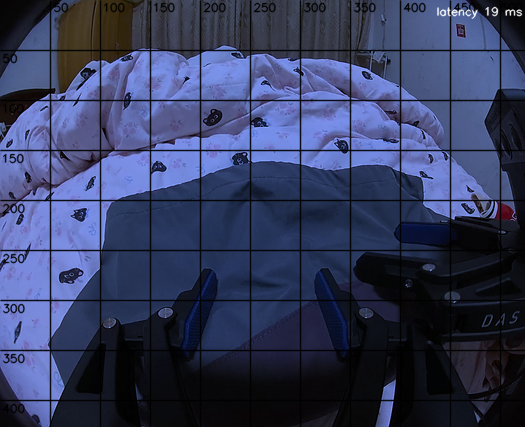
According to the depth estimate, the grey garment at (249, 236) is 12.6 cm from the camera.
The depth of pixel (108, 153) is 30.4 cm.
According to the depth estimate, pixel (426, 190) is 24.9 cm from the camera.
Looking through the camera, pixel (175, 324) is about 6.9 cm away.
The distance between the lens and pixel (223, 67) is 27.7 cm.
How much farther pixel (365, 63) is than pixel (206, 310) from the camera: 118.1 cm.
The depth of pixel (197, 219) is 13.3 cm.
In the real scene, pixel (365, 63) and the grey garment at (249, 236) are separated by 212.6 cm, point to point.
